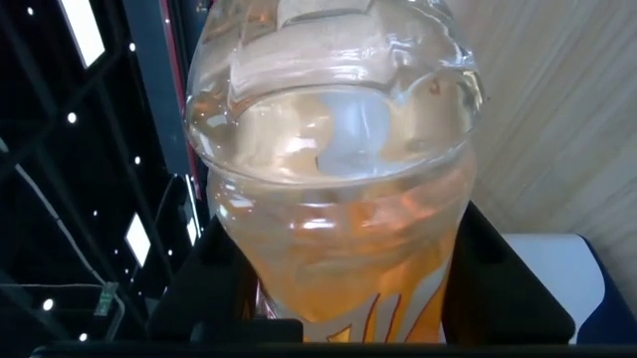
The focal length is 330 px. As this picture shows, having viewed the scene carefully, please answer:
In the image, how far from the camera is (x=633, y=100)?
0.442 ft

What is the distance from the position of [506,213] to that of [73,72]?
142.60 inches

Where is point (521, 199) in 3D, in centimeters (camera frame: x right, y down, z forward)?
(12.4, 1.2, 19.5)

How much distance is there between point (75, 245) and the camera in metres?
3.086

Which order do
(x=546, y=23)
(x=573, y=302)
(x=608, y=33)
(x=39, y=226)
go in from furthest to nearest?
(x=39, y=226) → (x=546, y=23) → (x=608, y=33) → (x=573, y=302)

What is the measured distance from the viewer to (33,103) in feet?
8.562

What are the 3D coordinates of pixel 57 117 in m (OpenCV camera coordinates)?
(-2.212, -0.536, 2.792)

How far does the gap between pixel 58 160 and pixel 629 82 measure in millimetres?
3611

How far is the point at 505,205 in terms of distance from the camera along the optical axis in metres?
0.208

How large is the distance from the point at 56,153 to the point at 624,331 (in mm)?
3598

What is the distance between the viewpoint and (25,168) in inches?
103.24

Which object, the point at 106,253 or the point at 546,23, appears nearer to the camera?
the point at 546,23

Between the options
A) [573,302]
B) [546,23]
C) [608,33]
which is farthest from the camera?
[546,23]

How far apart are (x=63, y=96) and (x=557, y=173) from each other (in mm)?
3582

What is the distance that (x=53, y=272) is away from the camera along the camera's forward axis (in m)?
2.929

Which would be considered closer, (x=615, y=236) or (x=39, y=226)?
(x=615, y=236)

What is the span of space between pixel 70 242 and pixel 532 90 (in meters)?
3.792

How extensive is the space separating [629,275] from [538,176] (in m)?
0.064

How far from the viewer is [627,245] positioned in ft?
0.437

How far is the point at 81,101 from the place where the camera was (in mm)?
2968

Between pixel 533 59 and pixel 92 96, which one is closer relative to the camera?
pixel 533 59

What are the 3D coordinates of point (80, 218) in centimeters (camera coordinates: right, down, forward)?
(-223.5, 36.5, 310.0)

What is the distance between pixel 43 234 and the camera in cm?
281.0
